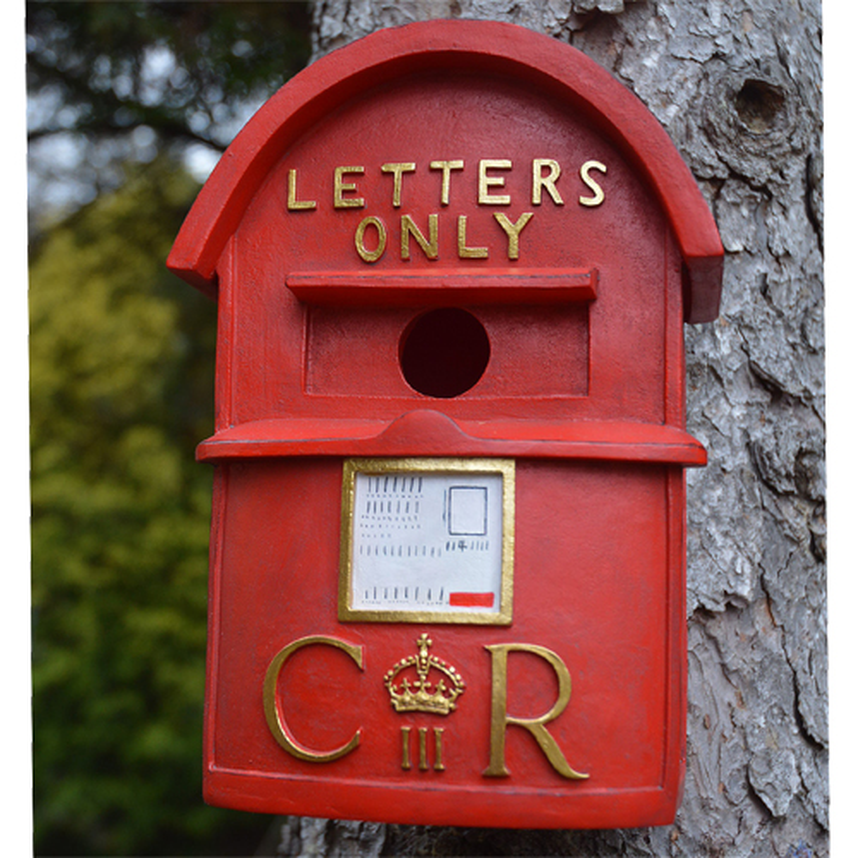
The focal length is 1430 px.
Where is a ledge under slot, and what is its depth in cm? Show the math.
Location: (445, 285)
Opposite edges: (287, 285), (596, 282)
Size in pixels = √((596 - 287)² + (285 - 282)²) = 309 px
True size ≈ 10.7 cm
Distance = focal length × true size / size in pixels = 1430 × 10.7 / 309 = 49.5 cm
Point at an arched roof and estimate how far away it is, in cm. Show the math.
Location: (465, 57)
Opposite edges: (239, 134), (676, 150)
Size in pixels = √((676 - 239)² + (150 - 134)²) = 437 px
True size ≈ 15.4 cm
Distance = focal length × true size / size in pixels = 1430 × 15.4 / 437 = 50.4 cm
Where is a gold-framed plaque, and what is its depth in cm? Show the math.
Location: (428, 541)
Opposite edges: (340, 549), (513, 531)
Size in pixels = √((513 - 340)² + (549 - 531)²) = 174 px
True size ≈ 5.8 cm
Distance = focal length × true size / size in pixels = 1430 × 5.8 / 174 = 47.7 cm
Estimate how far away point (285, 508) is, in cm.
49.1
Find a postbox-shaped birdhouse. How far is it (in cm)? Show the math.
Location: (450, 440)
Opposite edges: (450, 824), (457, 21)
Size in pixels = √((457 - 450)² + (824 - 21)²) = 803 px
True size ≈ 27.4 cm
Distance = focal length × true size / size in pixels = 1430 × 27.4 / 803 = 48.8 cm
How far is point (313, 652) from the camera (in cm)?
48.1
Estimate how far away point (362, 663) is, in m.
0.47
